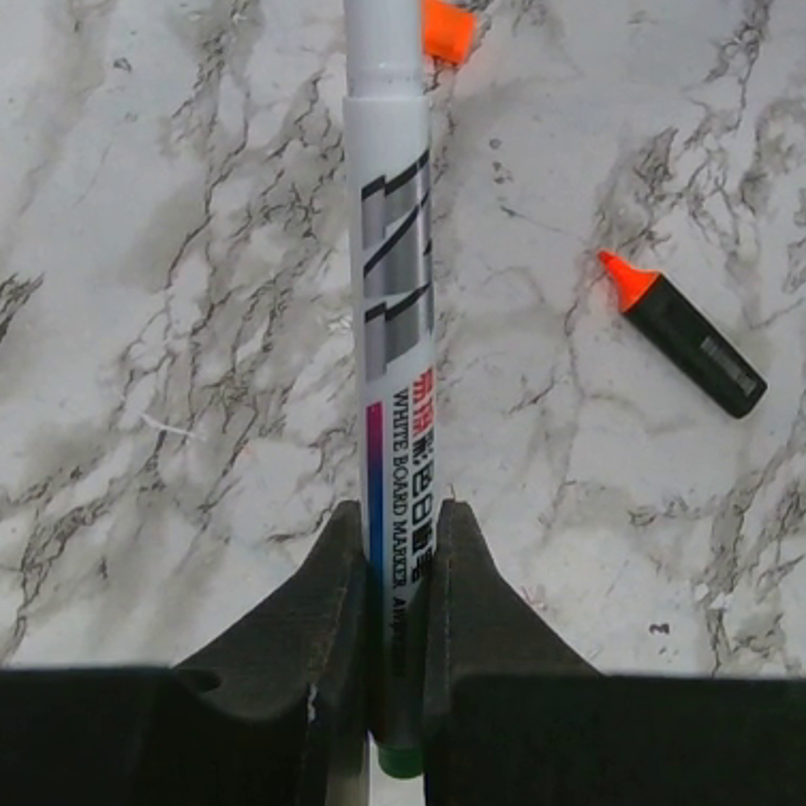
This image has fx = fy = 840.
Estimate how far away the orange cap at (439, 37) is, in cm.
38.2
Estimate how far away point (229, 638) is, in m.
0.088
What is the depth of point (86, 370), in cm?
31.4
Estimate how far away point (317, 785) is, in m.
0.061
